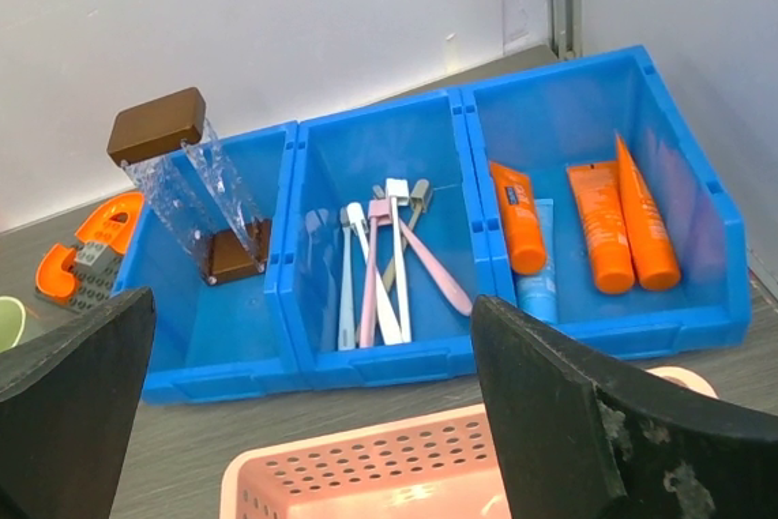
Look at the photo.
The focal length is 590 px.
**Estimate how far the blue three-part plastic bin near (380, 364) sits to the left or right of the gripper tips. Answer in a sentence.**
The left/right gap between the gripper fingers and the blue three-part plastic bin near (380, 364) measures 4.8 cm right.

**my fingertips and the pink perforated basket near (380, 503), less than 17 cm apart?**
no

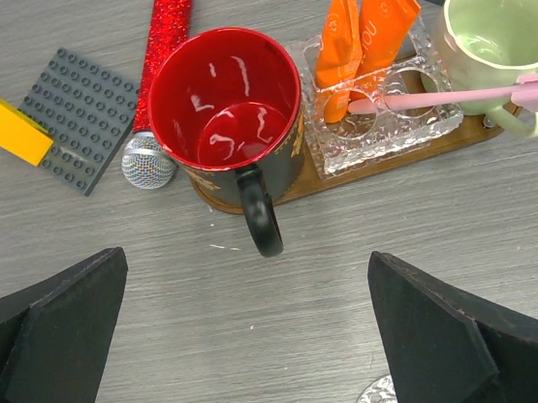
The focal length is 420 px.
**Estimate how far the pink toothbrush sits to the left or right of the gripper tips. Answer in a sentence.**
The left/right gap between the gripper fingers and the pink toothbrush measures 13.5 cm right.

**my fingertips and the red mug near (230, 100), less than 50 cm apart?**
yes

